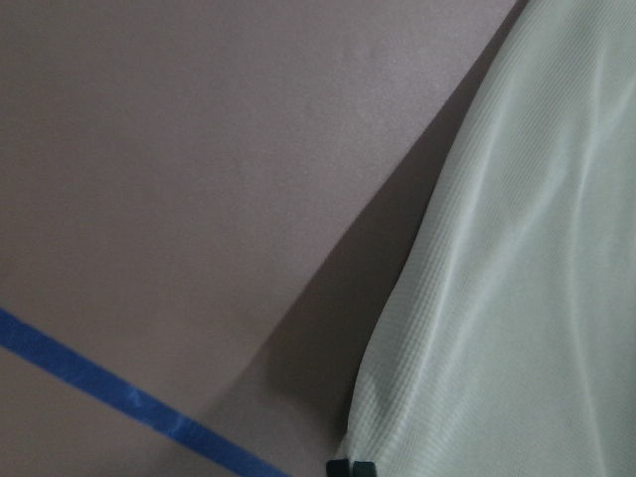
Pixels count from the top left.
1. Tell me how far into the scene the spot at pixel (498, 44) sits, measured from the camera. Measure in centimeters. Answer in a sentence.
The range from the camera to the spot at pixel (498, 44) is 23.9 centimeters.
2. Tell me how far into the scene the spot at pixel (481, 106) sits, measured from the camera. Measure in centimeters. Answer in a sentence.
The range from the camera to the spot at pixel (481, 106) is 23.6 centimeters.
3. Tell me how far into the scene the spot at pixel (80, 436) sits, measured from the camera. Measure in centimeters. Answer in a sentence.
The range from the camera to the spot at pixel (80, 436) is 16.3 centimeters.
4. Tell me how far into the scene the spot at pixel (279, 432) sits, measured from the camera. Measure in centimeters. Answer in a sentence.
The range from the camera to the spot at pixel (279, 432) is 20.3 centimeters.
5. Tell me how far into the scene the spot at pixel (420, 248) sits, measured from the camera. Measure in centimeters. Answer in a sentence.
The range from the camera to the spot at pixel (420, 248) is 22.1 centimeters.
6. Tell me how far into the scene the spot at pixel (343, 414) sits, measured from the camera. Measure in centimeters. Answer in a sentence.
The range from the camera to the spot at pixel (343, 414) is 21.9 centimeters.
